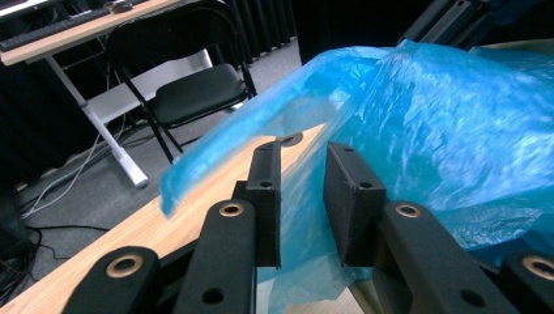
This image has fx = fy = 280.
Tell me how far it is between the surface at (4, 169) and the surface at (261, 245).
Answer: 219 cm
Looking at this photo, what's the depth of the surface at (84, 221)?
Answer: 139 cm
I'm wondering how far the surface at (163, 68) is from the surface at (84, 221).
Answer: 94 cm
What distance separates the surface at (289, 20) from the camera?
Answer: 250 cm
